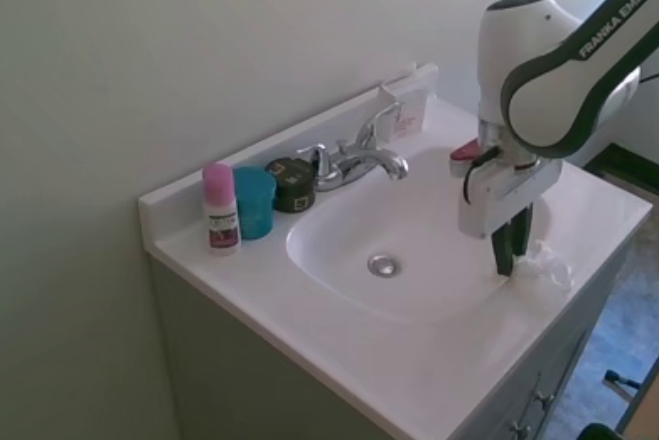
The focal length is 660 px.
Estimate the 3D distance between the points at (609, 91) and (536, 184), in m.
0.259
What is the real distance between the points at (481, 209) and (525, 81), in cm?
17.7
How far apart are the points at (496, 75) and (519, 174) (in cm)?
13.6
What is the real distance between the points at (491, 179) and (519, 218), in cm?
13.5
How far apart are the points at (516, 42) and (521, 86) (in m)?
0.099
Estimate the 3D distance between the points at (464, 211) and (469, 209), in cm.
0.8
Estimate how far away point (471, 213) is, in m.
0.781
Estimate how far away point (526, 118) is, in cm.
64.5
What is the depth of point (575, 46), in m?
0.602
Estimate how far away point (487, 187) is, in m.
0.765
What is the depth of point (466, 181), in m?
0.759
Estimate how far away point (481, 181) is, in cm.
76.3
